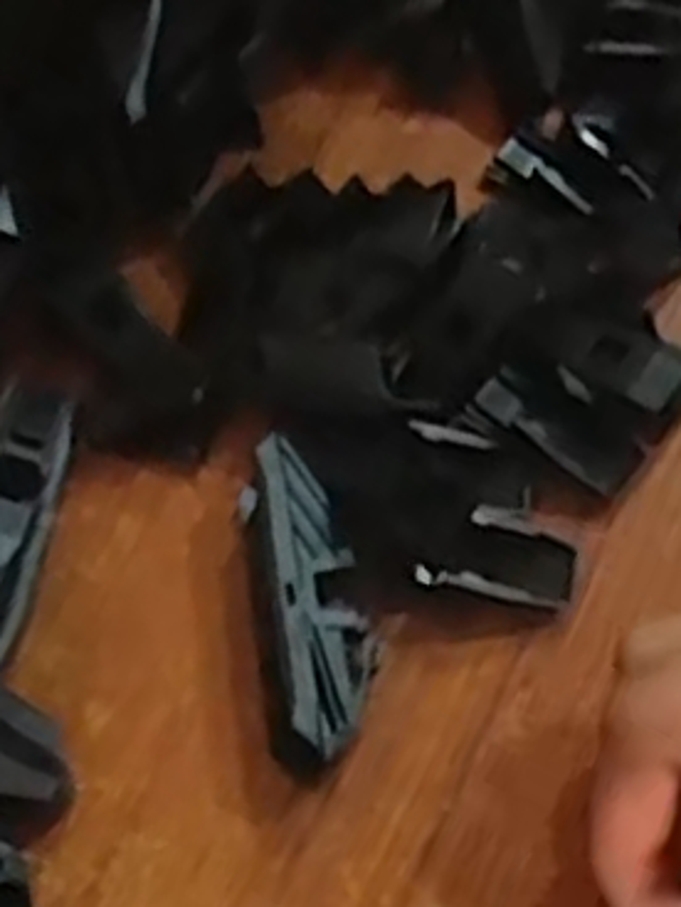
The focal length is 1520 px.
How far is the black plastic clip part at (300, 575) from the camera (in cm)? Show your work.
Opposite edges: (276, 433), (331, 765)
Actual size ≈ 7.0 cm
Apparent size = sqrt((331 - 276)^2 + (765 - 433)^2) = 337 px
Depth = focal length * actual size / apparent size = 1520 * 7.0 / 337 = 31.6 cm
